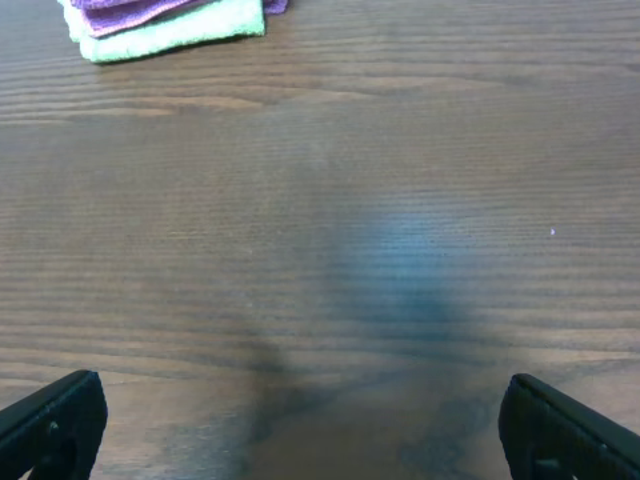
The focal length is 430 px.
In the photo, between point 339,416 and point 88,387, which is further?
point 339,416

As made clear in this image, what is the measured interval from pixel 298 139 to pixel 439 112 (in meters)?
0.090

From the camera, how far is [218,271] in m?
0.221

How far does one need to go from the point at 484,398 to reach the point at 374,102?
0.188m

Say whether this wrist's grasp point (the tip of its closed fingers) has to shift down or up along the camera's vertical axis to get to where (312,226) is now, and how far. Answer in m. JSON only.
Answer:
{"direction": "up", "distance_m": 0.041}

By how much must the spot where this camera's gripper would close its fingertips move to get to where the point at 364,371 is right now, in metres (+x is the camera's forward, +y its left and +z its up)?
(0.095, -0.025, -0.024)

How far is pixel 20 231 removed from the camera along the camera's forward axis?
0.790ft

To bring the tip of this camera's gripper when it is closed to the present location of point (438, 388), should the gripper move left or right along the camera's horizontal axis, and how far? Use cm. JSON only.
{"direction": "right", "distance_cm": 5.6}

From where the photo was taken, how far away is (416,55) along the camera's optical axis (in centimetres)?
30.8

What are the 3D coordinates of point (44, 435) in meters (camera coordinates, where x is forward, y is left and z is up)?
(0.073, 0.049, -0.034)

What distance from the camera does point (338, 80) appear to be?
0.297 meters

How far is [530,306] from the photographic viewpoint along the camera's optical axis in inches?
8.01

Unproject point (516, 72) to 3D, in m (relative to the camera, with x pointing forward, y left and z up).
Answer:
(0.293, -0.130, 0.111)

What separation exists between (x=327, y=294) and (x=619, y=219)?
154 millimetres

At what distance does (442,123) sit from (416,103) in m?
0.023

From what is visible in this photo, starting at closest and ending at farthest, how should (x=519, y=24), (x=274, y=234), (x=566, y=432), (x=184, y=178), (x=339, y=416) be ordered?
(x=566, y=432)
(x=339, y=416)
(x=274, y=234)
(x=184, y=178)
(x=519, y=24)

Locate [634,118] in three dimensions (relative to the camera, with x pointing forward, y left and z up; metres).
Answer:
(0.265, -0.186, 0.072)

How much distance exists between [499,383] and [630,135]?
174 millimetres

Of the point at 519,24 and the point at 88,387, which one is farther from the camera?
the point at 519,24

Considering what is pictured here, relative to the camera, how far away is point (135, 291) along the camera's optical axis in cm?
21.7

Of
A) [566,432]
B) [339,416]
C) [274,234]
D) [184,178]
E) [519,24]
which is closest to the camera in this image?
[566,432]

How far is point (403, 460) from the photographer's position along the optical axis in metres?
0.171

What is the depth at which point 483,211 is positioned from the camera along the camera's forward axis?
0.233 m

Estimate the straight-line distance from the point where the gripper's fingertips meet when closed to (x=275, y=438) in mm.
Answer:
96

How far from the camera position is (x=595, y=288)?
20.7 cm

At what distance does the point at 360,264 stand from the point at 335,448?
8.6 centimetres

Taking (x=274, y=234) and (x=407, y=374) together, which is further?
(x=274, y=234)
